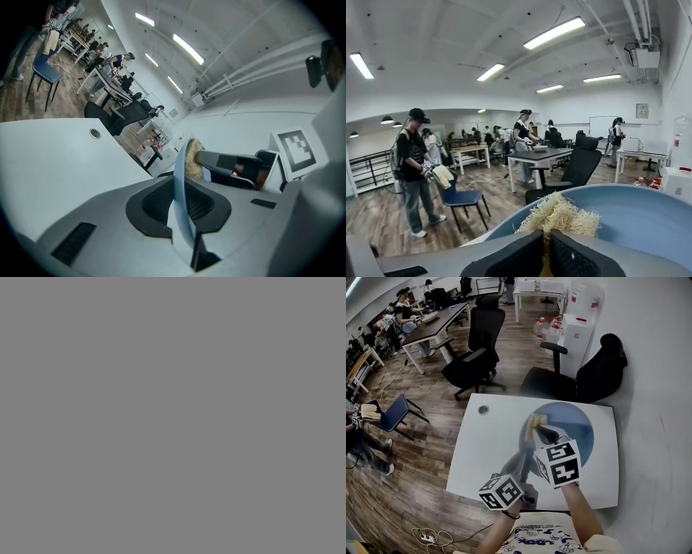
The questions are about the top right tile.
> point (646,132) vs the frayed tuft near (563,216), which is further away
Point (646,132).
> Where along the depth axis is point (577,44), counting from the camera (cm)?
317.6 cm.
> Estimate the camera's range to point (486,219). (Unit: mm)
1726 mm.
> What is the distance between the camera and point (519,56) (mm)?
4203 mm.
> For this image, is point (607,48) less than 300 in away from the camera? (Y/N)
Y.
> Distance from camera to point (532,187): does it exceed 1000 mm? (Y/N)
Y.
